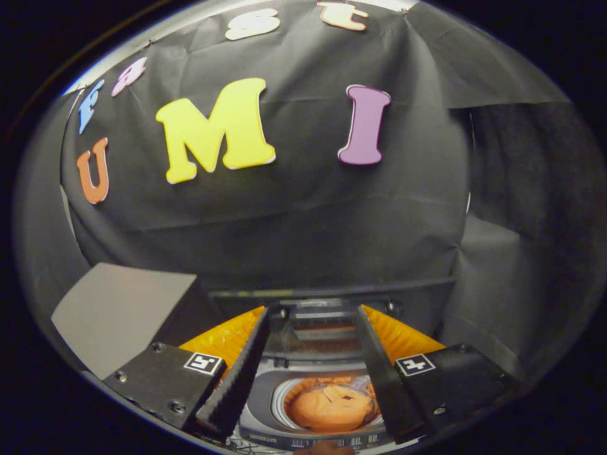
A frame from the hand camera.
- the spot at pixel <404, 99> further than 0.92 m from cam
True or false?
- False.
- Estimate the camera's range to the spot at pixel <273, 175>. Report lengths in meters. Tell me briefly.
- I'd estimate 0.559 m.
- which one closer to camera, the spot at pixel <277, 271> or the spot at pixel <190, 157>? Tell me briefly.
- The spot at pixel <190, 157> is nearer.
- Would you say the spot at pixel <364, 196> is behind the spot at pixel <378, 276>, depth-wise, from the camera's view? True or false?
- False.
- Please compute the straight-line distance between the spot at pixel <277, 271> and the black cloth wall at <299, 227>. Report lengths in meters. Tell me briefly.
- Approximately 0.223 m.
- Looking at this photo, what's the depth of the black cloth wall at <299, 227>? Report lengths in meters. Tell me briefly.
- I'd say 0.653 m.
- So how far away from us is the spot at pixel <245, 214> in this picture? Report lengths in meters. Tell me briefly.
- 0.622 m or so.
